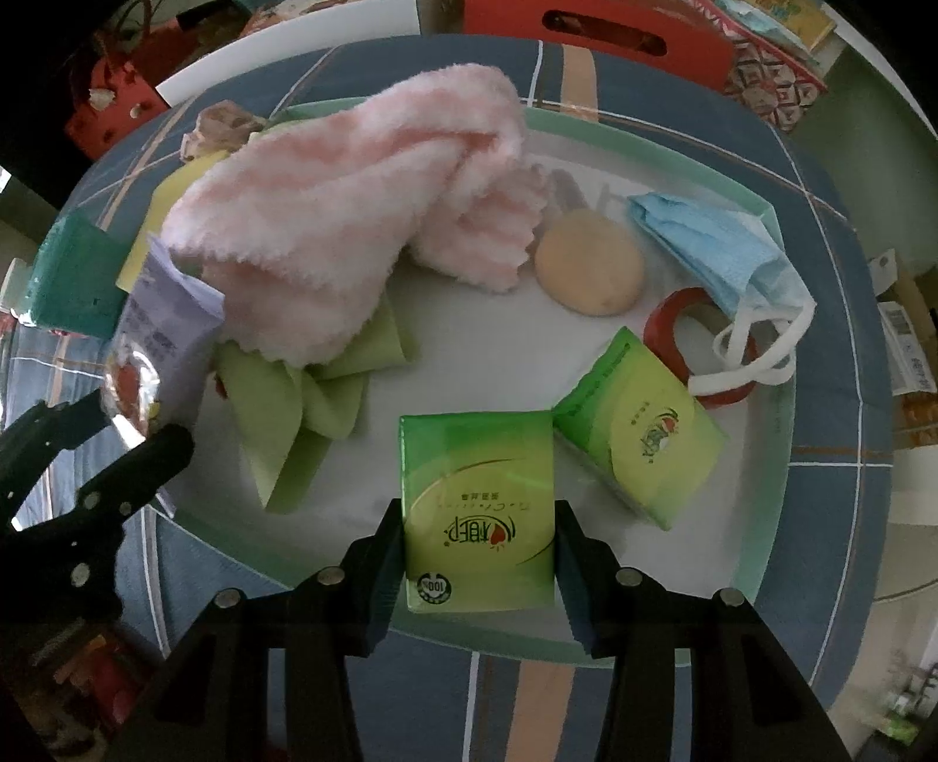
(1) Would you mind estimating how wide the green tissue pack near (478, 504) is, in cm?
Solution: 4.8
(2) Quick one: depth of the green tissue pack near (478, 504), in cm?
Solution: 10.9
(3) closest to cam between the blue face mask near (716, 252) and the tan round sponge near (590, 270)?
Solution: blue face mask
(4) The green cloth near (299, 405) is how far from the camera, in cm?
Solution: 12.4
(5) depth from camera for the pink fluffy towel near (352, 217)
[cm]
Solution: 9.6
